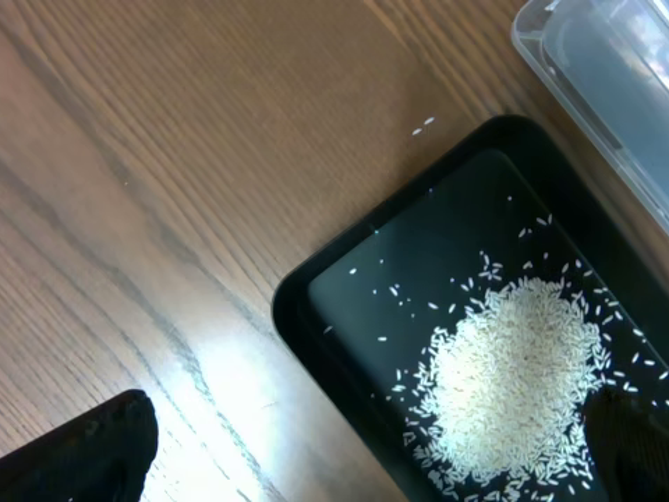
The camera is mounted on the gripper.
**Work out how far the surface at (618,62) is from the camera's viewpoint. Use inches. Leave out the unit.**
11

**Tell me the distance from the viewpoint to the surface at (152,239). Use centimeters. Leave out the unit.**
29

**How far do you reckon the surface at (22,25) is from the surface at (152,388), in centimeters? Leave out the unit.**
24

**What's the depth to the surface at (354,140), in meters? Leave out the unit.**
0.29

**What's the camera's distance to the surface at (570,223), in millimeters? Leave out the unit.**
277

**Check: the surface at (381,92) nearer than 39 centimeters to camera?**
Yes

